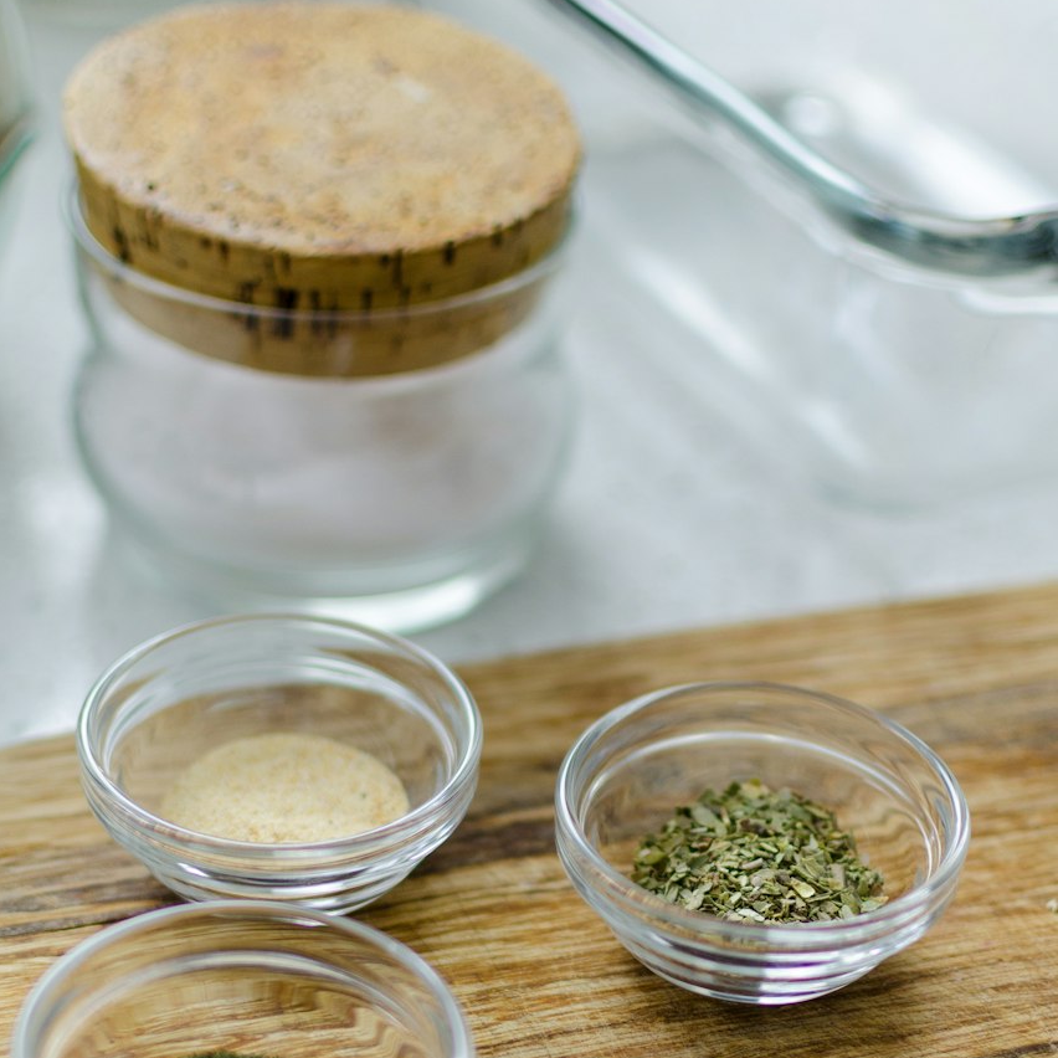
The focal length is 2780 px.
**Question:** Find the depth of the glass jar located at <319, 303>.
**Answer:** From where the picture was taken, the glass jar located at <319, 303> is about 44.9 centimetres away.

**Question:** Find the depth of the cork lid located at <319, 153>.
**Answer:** From where the picture was taken, the cork lid located at <319, 153> is about 46.5 centimetres away.

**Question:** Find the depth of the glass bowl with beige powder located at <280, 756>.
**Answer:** From where the picture was taken, the glass bowl with beige powder located at <280, 756> is about 45.6 centimetres away.

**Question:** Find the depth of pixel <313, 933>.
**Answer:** From where the picture was taken, pixel <313, 933> is about 41.9 centimetres away.

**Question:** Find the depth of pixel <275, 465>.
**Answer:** From where the picture was taken, pixel <275, 465> is about 47.2 centimetres away.

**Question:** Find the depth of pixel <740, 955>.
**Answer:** From where the picture was taken, pixel <740, 955> is about 41.5 centimetres away.

